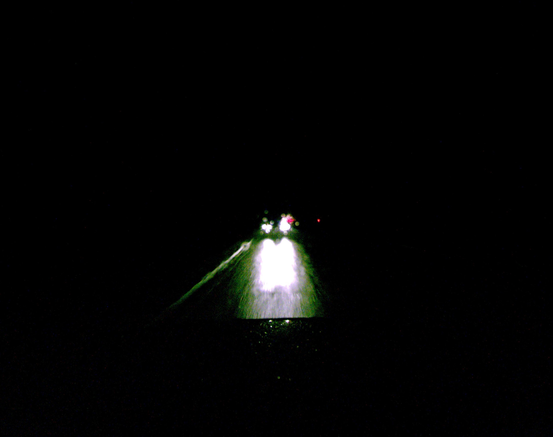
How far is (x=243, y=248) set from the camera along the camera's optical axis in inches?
412

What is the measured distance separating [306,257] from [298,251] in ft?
5.00

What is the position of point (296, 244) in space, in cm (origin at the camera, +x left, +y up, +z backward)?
(-115, -148, -1206)

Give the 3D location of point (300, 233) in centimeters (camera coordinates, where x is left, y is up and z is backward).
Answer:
(-242, -133, -2067)

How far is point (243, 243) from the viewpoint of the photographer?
12614 millimetres

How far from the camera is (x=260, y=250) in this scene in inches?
411

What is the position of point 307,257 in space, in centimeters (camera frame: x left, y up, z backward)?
(-125, -153, -813)

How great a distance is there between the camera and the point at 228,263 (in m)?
7.05

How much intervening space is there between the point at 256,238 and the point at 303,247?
19.5 feet

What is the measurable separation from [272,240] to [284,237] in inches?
97.8

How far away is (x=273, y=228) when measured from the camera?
17181 millimetres

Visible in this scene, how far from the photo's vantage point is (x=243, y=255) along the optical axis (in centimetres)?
899

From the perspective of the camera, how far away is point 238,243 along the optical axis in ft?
41.3

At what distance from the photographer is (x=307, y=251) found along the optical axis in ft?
31.5

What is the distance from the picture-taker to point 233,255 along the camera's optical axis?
848 cm
